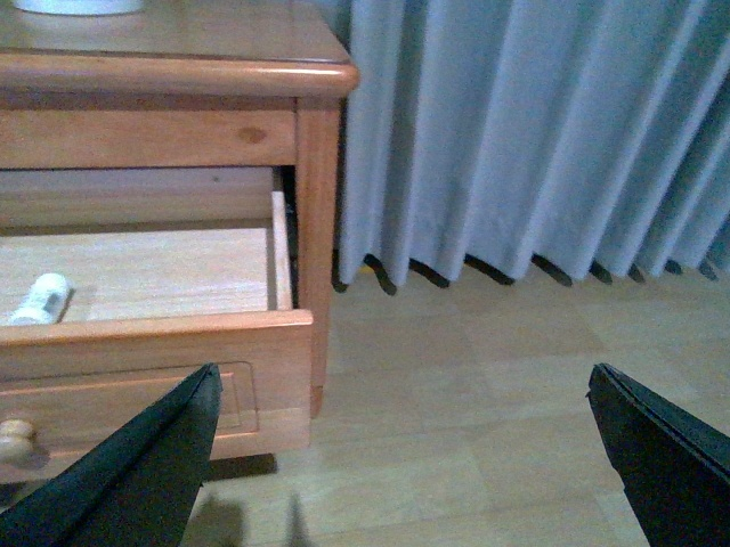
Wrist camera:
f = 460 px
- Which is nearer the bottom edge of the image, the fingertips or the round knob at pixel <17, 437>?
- the round knob at pixel <17, 437>
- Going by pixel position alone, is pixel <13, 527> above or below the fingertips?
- below
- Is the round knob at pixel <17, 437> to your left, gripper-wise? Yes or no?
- yes
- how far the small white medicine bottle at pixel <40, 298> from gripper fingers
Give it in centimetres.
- roughly 40cm
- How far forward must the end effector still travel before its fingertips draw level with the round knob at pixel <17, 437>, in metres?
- roughly 0.12m
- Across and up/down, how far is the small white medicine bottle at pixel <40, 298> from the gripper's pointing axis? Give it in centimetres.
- 29cm left, 14cm down
